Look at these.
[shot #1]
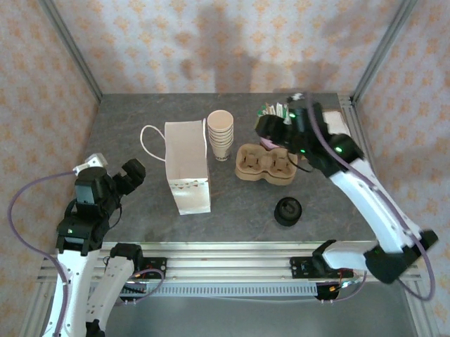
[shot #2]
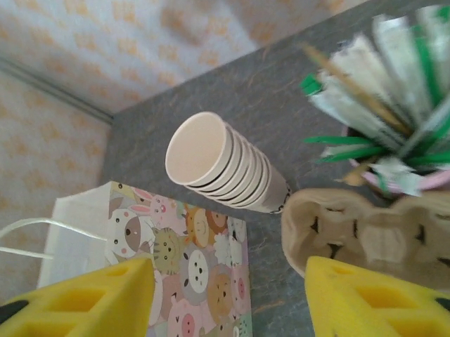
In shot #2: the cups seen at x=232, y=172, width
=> From the image, the width of the cups seen at x=232, y=172 is estimated at 8.5 centimetres.
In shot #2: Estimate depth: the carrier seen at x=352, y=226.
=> The carrier seen at x=352, y=226 has a depth from the camera of 32.4 centimetres.
